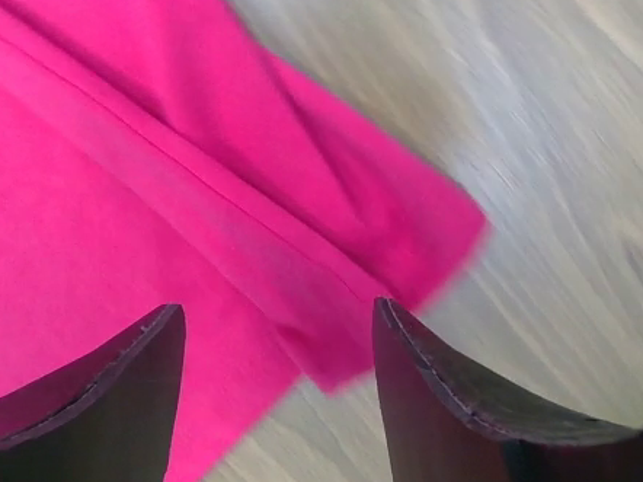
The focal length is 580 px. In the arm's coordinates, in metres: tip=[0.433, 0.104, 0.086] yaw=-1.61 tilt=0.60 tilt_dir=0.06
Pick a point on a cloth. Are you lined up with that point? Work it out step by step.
Cloth: pixel (72, 150)
Going straight down, the gripper lands at: (292, 252)
Offset right in the picture ≈ -0.075 m
Offset up in the picture ≈ 0.036 m
Picture right, in the arm's axes = (cos(yaw), sin(yaw)) = (cos(-1.61), sin(-1.61)) = (-0.039, -0.999)
Picture up, in the arm's axes = (-sin(yaw), cos(yaw)) = (0.999, -0.039)
Move = offset right × picture right + offset up × picture up = -0.075 × (-0.039, -0.999) + 0.036 × (0.999, -0.039) = (0.039, 0.074) m
Target = tip + move = (0.433, 0.104) + (0.039, 0.074) = (0.472, 0.178) m
Length of the move = √(0.039² + 0.074²) = 0.084 m
Lined up (within 0.02 m)? 0.084 ≥ 0.02, so no
